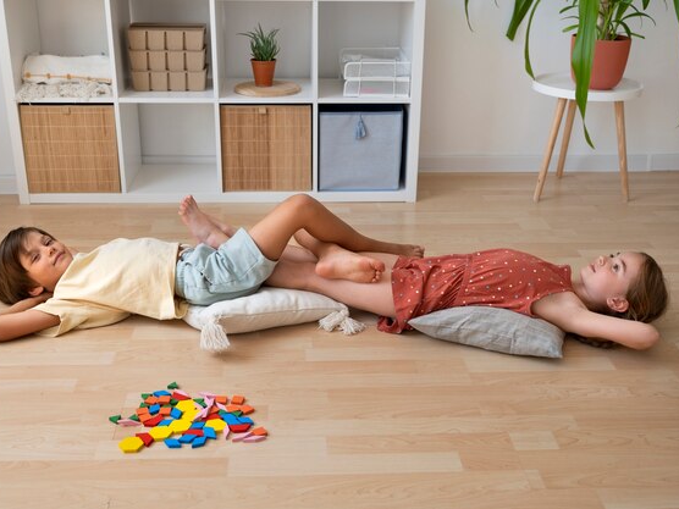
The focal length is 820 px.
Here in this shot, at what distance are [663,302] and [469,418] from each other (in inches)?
24.3

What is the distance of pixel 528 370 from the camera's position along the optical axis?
1.91m

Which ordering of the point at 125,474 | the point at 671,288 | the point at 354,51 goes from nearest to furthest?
the point at 125,474 < the point at 671,288 < the point at 354,51

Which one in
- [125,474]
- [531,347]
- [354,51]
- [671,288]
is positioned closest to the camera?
[125,474]

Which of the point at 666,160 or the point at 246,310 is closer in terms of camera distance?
the point at 246,310

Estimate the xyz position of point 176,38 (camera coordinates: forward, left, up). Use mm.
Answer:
(2871, 576, 763)

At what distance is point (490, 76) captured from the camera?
3244 mm

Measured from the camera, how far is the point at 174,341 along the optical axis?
6.62 feet

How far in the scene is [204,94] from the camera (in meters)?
2.92

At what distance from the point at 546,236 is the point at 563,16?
995mm

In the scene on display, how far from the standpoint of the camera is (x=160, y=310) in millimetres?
2045

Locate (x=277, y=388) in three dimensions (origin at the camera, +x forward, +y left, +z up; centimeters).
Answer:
(182, 14, -30)

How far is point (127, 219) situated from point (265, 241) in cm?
96

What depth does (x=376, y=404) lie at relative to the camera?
69.6 inches

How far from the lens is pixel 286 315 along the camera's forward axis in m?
2.06

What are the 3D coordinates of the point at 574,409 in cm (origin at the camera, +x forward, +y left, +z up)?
(177, -51, -33)

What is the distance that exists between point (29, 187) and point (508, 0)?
1924 millimetres

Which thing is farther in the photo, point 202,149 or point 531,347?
point 202,149

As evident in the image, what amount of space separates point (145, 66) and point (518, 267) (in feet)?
5.24

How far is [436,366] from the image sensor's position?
192cm

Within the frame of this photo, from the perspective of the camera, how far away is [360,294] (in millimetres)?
2093

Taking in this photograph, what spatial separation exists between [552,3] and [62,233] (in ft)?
6.57

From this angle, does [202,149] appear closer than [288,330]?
No
